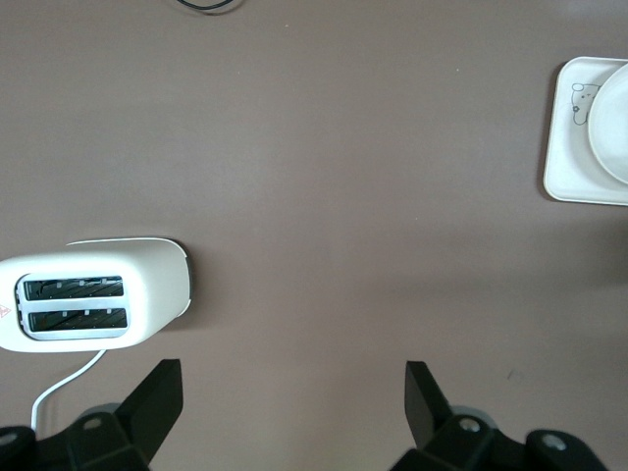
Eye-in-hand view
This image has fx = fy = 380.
Prompt: Could you estimate how far the surface at (397, 444) is from the camera?
Response: ~65.9 centimetres

Prompt: Please report the distance between the lens and the surface at (202, 47).
Response: ~60.5 centimetres

Prompt: Straight-line distance, the surface at (96, 27) to the surface at (397, 444)?
Response: ~85.7 centimetres

Prompt: I'd like the distance from the camera to the surface at (62, 207).
Response: ~63.2 centimetres

Prompt: How far does the surface at (284, 351) lie from the point of view of this shot?
Response: ~64.7 centimetres

Prompt: Depth to the surface at (502, 62), please.
Response: ~60.0 centimetres

Prompt: How far from the camera would you say the surface at (195, 328) is?
Response: ~64.6 centimetres

